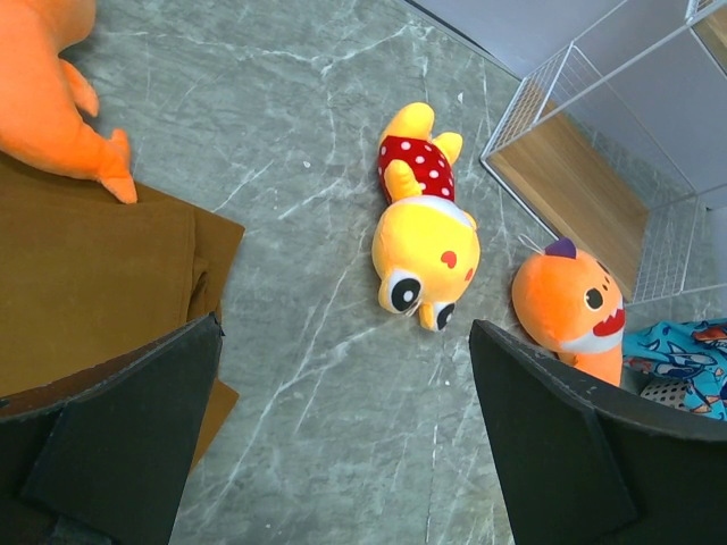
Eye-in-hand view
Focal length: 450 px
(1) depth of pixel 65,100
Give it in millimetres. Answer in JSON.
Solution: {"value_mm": 280}
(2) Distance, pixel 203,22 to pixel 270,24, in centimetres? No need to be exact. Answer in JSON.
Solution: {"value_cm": 7}
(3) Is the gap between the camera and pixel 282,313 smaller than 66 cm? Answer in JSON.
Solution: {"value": true}
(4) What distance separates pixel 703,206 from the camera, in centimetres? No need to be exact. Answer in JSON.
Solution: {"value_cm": 84}
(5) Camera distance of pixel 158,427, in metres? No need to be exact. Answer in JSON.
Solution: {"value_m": 0.11}
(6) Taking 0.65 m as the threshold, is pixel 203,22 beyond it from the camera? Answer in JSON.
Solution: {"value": false}
